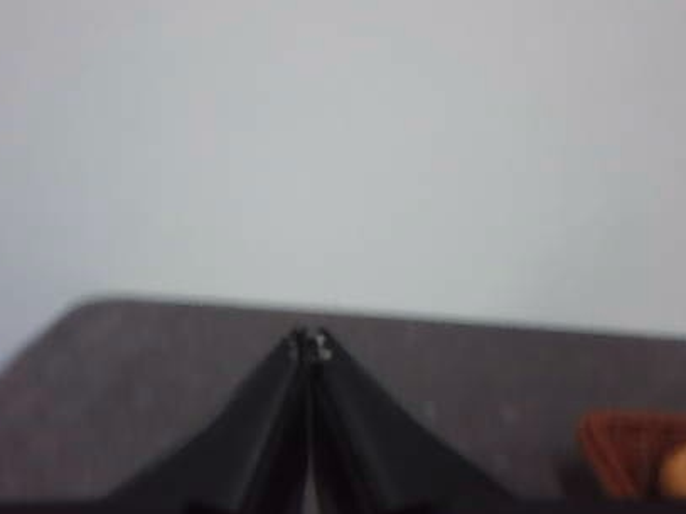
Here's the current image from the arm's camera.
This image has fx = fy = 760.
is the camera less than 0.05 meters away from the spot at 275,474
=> No.
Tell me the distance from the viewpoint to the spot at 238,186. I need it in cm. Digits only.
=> 78.7
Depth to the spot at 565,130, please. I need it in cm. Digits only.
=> 76.3
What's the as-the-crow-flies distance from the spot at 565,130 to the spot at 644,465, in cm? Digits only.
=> 35.4
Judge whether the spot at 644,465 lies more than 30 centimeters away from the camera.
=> Yes.
